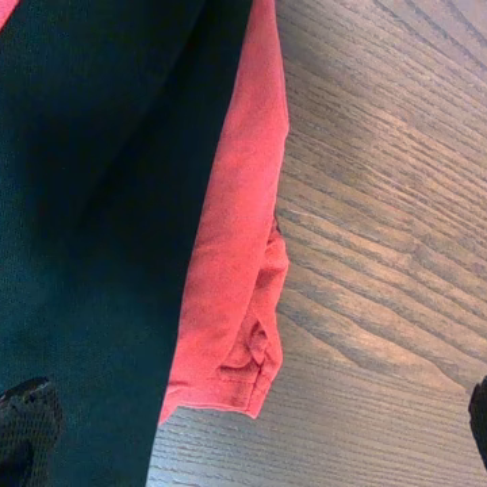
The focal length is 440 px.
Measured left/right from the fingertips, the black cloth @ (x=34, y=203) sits 0.09 metres left.
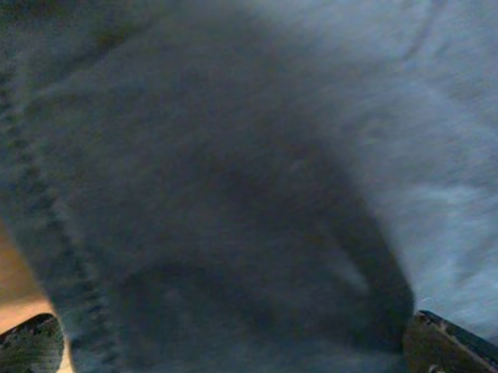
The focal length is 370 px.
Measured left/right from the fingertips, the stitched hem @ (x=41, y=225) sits 0.05 metres left.
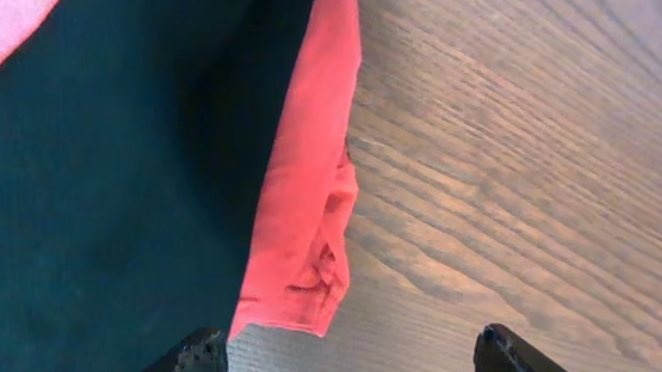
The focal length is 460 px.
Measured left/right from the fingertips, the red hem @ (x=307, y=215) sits 0.02 metres left.
